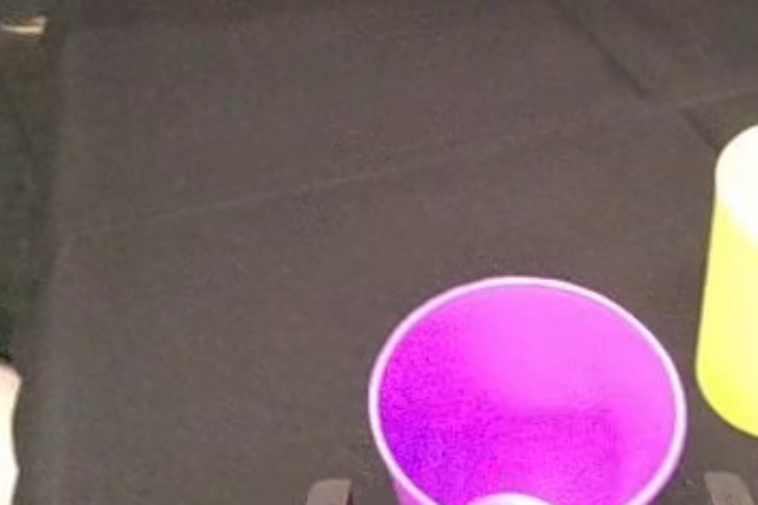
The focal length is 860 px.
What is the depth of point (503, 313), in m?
0.198
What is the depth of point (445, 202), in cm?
33.6
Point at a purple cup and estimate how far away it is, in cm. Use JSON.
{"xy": [523, 402], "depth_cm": 21.7}
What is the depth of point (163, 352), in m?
0.282
